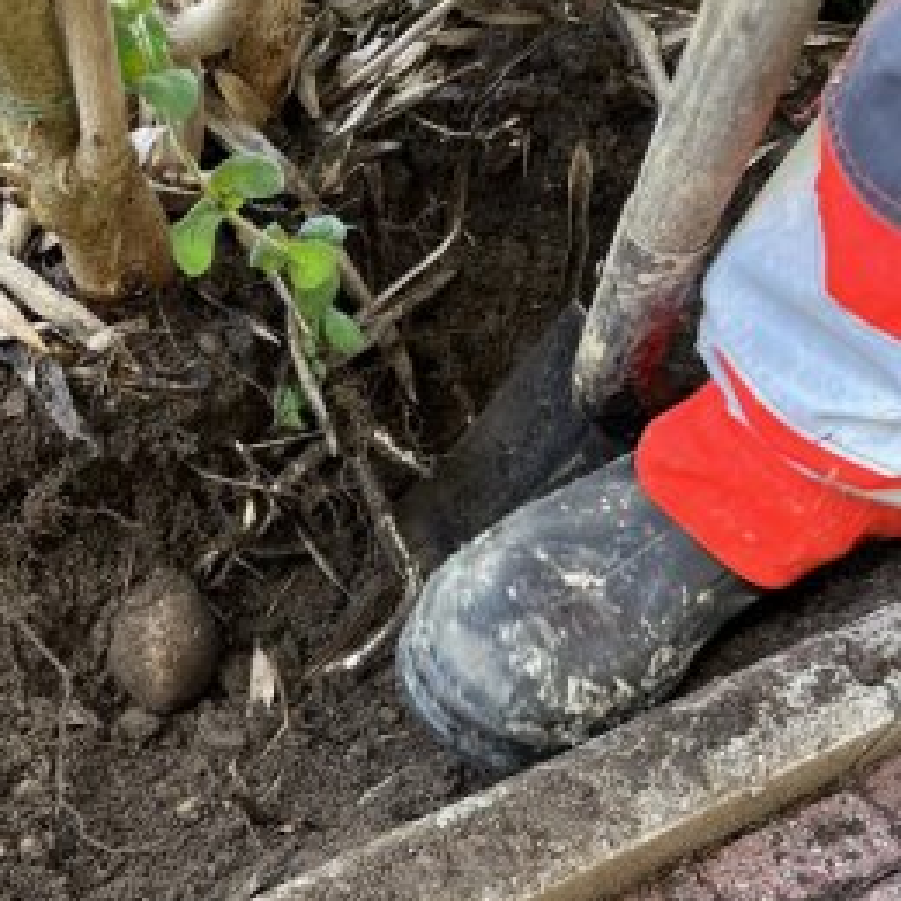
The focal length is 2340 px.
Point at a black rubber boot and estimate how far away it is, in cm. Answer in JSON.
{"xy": [563, 622], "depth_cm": 104.0}
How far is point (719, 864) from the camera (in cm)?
101.2
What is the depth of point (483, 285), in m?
1.165
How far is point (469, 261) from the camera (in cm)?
115.8
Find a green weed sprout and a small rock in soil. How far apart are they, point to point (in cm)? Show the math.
Green weed sprout: at (233, 178), depth ≈ 100.3 cm
Small rock in soil: at (164, 642), depth ≈ 109.4 cm
Difference in the image plane ≈ 20.0 cm
Depth difference = 109.4 - 100.3 = 9.1 cm
Total distance = √(difference in the image plane² + depth difference²) = √(20.0² + 9.1²) = 22.0 cm
